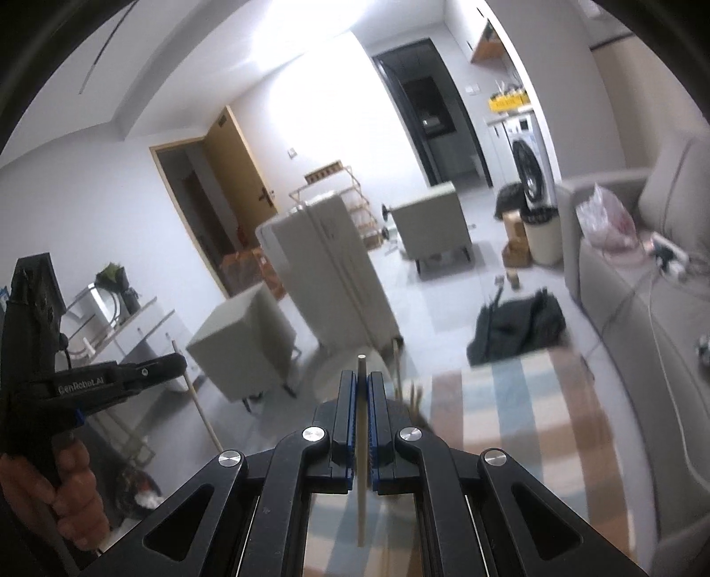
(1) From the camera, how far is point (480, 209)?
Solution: 2.45 meters
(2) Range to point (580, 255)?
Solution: 0.76 meters
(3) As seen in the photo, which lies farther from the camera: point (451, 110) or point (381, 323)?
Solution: point (451, 110)
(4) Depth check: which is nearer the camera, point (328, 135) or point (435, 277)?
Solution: point (435, 277)
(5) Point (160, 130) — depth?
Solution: 1.82 meters
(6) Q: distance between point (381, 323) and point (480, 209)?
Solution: 2.01 meters
